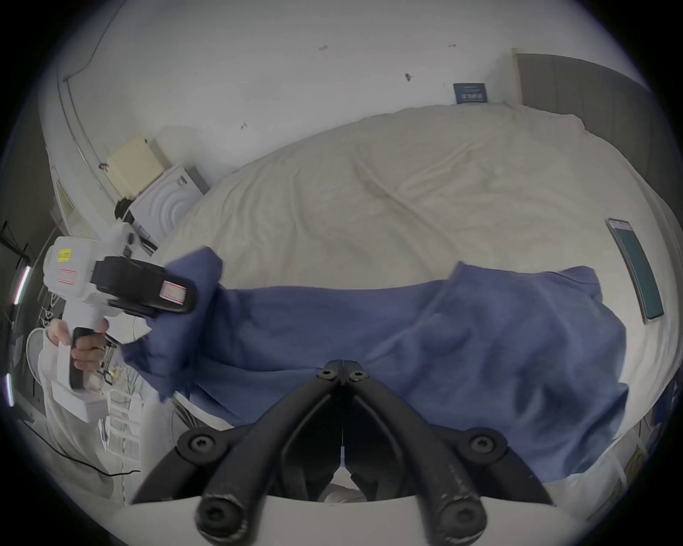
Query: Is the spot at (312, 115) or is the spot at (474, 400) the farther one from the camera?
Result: Of the spot at (312, 115) and the spot at (474, 400), the one sitting further away is the spot at (312, 115).
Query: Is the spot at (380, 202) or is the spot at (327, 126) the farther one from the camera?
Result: Of the spot at (380, 202) and the spot at (327, 126), the one sitting further away is the spot at (327, 126).
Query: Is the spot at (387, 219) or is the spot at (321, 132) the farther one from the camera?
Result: Of the spot at (387, 219) and the spot at (321, 132), the one sitting further away is the spot at (321, 132).
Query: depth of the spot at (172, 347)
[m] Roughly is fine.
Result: From the lens, the spot at (172, 347) is about 0.14 metres away.
